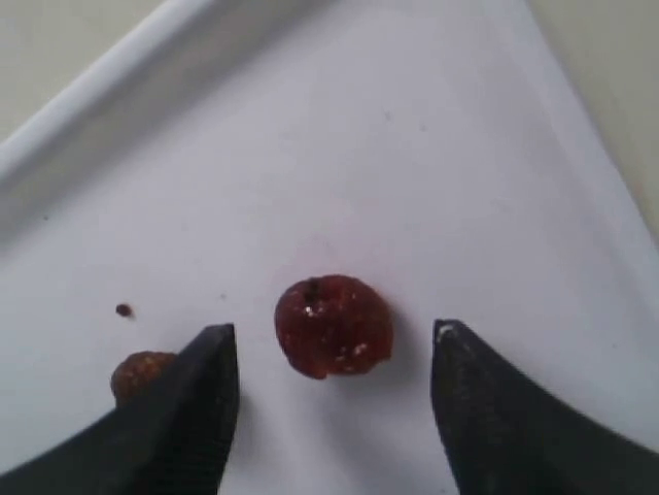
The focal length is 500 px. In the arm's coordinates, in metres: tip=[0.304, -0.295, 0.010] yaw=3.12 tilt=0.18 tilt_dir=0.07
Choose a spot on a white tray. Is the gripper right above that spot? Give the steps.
White tray: at (252, 146)
Spot straight below the gripper: (336, 353)
Error right in the picture ≈ -0.025 m
Error up in the picture ≈ 0.044 m
Picture right, in the arm's axes = (cos(yaw), sin(yaw)) = (cos(3.12), sin(3.12)) = (-1.000, 0.022)
Picture up, in the arm's axes = (-sin(yaw), cos(yaw)) = (-0.022, -1.000)
Move = error right · picture right + error up · picture up = -0.025 · (-1.000, 0.022) + 0.044 · (-0.022, -1.000) = (0.024, -0.045) m
New position = tip + move = (0.304, -0.295) + (0.024, -0.045) = (0.328, -0.340) m
Distance to move = √(0.024² + (-0.045)²) = 0.051 m
Lined up (within 0.02 m)? 0.051 ≥ 0.02, so no
